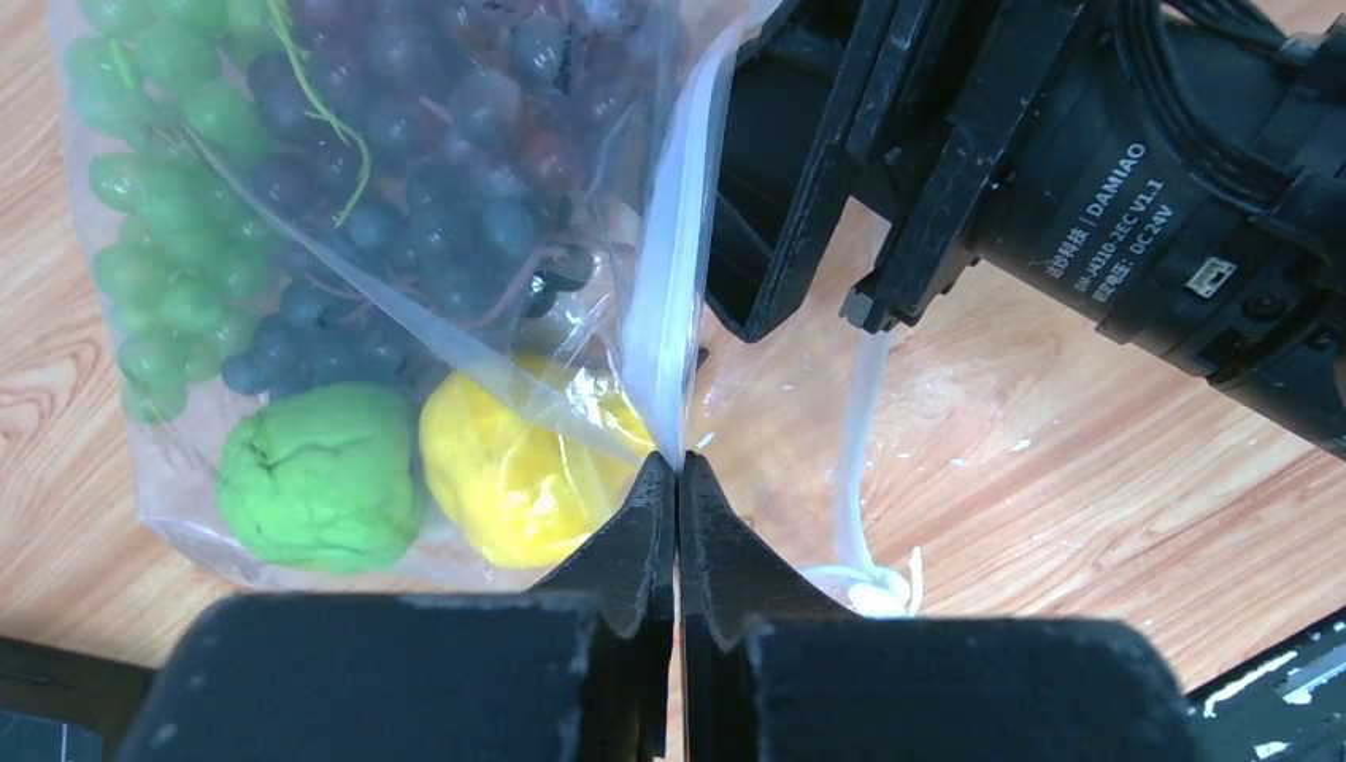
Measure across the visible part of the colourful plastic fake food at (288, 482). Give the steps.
Real size ~ 6.0 cm
Opposite edges: (218, 488), (408, 473)
Size in the image = sqrt((408 - 218)**2 + (488 - 473)**2) = 191 px
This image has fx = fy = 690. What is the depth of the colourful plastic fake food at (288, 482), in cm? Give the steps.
Depth = focal length * real size / size in the image = 690 * 6.0 / 191 = 21.7 cm
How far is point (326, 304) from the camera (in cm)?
25.1
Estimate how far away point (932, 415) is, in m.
0.268
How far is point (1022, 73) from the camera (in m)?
0.114
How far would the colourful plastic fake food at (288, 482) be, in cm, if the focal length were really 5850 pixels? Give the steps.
Depth = focal length * real size / size in the image = 5850 * 6.0 / 191 = 183.8 cm
